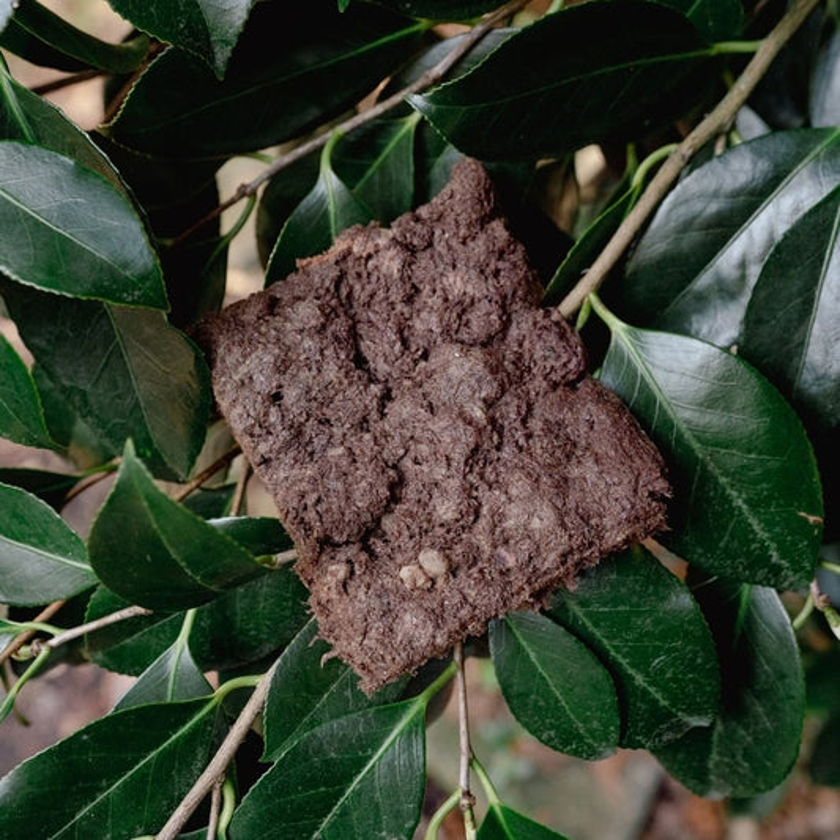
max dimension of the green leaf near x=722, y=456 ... 86 mm
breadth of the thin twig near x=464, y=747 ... 3 mm
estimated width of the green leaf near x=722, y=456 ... 47 mm
